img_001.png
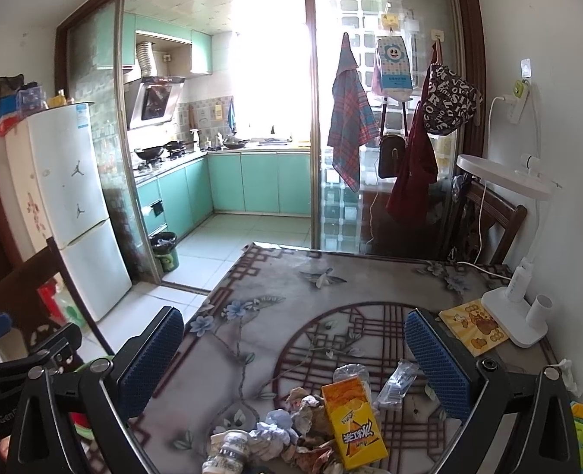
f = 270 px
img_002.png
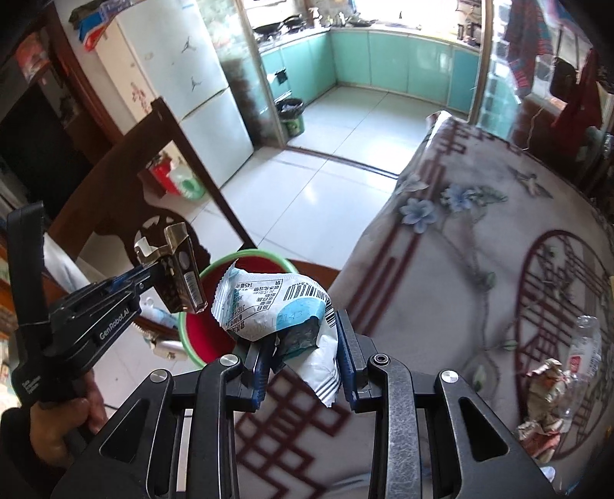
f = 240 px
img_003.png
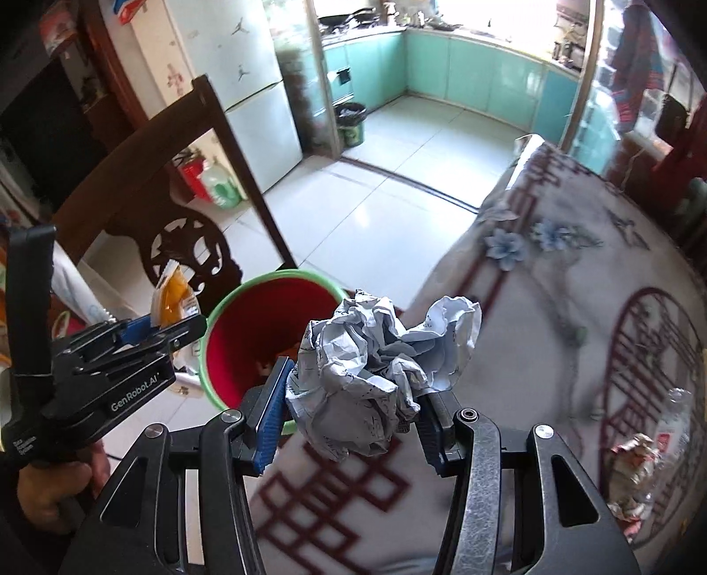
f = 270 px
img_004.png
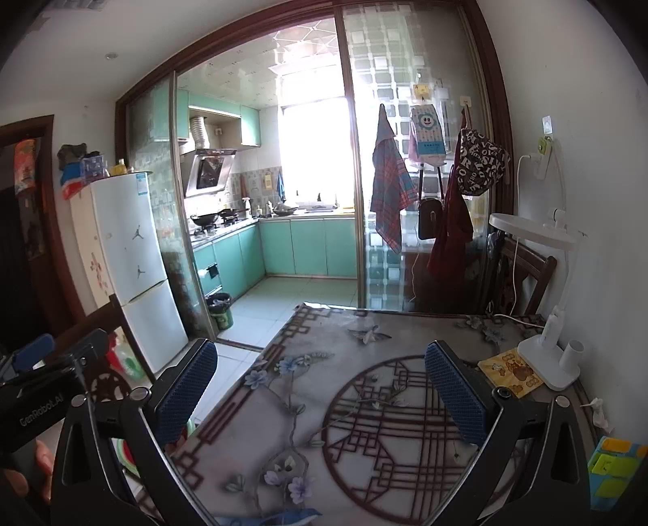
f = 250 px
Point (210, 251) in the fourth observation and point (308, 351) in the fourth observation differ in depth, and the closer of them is point (308, 351) in the fourth observation.
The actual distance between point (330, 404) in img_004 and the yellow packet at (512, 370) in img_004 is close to 0.5m.
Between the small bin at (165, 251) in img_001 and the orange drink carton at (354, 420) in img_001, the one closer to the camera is the orange drink carton.
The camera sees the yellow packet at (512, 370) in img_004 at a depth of 0.4m.
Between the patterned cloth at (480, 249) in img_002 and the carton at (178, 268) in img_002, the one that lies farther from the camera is the patterned cloth.
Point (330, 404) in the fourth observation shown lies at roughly 0.5m from the camera.
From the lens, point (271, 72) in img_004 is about 1.8m away.
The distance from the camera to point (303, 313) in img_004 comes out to 0.8m.
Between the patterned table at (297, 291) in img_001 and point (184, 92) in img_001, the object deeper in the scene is point (184, 92) in img_001.
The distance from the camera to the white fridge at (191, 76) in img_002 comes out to 1.0m.
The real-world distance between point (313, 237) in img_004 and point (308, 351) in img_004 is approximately 2.3m.
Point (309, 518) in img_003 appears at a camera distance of 0.2m.
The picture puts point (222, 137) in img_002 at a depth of 1.4m.
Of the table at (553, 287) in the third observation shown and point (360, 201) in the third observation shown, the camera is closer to the table at (553, 287) in the third observation shown.
